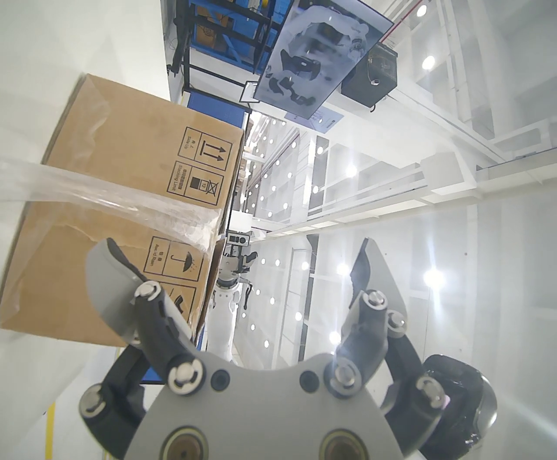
Prompt: Please determine how far apart the surface at (285, 204) and the surface at (84, 233) are. Report lengths in feet.
Response: 20.6 ft

Prompt: The surface at (370, 82) — depth? Report lengths in feet.
Response: 9.5 ft

Prompt: Give the depth of the surface at (326, 243) relative to the camera. Report lengths in feet.
Response: 19.3 ft

Prompt: If I'm looking through this camera, how far away is the surface at (427, 151)? Report lengths in feet.
Response: 12.5 ft

